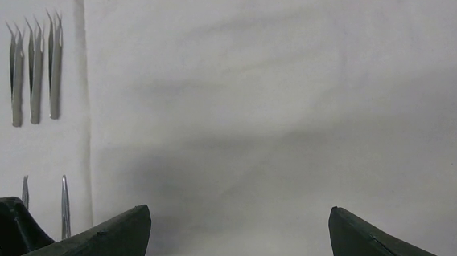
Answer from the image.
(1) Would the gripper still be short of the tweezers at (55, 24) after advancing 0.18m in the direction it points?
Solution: Yes
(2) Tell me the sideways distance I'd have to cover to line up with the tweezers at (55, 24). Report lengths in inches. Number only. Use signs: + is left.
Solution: 8.4
